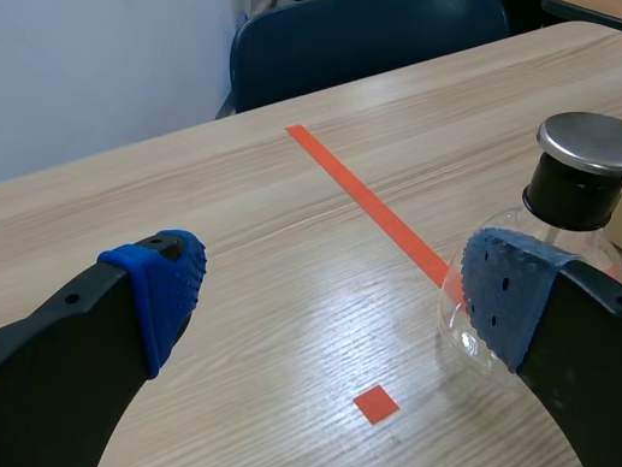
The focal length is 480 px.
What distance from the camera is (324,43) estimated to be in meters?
0.625

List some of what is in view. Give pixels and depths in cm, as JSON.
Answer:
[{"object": "flask", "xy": [572, 200], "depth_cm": 21.9}]

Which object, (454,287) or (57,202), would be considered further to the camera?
(57,202)

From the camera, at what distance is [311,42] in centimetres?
61.8

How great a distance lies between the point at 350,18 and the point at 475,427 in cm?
55.1

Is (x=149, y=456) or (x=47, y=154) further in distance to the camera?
(x=47, y=154)

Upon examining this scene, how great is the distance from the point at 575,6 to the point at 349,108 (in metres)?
0.492

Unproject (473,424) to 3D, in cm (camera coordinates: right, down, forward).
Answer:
(9.4, 11.1, 27.6)

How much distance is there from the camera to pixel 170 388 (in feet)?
0.985

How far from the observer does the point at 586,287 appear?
3.44 inches

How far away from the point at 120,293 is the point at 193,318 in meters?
0.257

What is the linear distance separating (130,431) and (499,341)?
0.808ft

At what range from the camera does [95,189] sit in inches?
18.25

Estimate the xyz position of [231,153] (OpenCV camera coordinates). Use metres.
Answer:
(-0.085, -0.085, 0.500)

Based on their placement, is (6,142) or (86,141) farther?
(86,141)

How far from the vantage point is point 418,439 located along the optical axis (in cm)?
27.0

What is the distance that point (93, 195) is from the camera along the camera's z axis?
0.457 m

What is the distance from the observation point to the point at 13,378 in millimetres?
67
